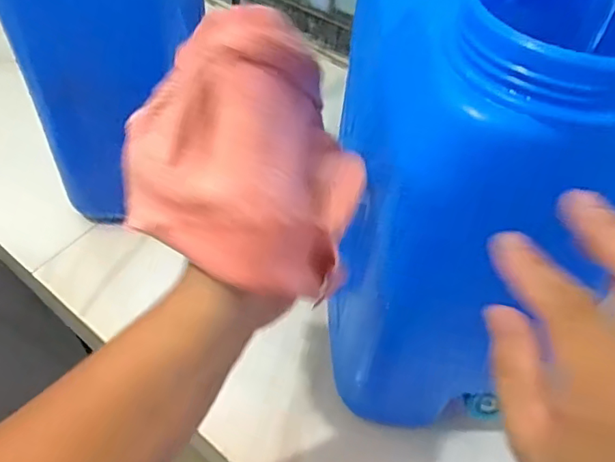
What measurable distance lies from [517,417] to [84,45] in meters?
0.478

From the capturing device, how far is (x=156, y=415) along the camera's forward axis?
0.910 feet

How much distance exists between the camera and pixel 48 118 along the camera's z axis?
0.576m

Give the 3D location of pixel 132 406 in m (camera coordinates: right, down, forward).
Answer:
(-0.093, 0.093, 0.274)

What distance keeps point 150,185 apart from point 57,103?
34.9 cm

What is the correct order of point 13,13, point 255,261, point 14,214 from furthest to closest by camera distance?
point 14,214
point 13,13
point 255,261

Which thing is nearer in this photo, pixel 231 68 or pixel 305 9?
pixel 231 68

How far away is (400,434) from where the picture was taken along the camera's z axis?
0.553 m

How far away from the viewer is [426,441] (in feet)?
1.799

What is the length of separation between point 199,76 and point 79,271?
47.7 cm

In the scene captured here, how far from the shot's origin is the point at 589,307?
0.769ft

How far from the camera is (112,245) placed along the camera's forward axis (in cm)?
70.2

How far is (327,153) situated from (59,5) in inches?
12.30

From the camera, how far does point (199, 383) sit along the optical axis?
0.286 m

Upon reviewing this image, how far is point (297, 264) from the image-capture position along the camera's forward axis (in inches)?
11.02

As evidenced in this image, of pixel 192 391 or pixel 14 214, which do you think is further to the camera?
pixel 14 214

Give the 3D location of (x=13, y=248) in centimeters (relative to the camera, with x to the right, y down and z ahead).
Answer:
(-38.2, 2.2, 66.4)

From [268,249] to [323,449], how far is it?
0.351 meters

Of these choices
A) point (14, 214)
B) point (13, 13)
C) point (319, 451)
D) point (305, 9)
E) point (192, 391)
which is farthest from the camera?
point (305, 9)

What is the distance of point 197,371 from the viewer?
0.925 ft

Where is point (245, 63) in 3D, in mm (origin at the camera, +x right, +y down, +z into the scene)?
(-31, -82, 268)

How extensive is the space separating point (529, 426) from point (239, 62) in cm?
21.5

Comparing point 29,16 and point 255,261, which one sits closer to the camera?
point 255,261
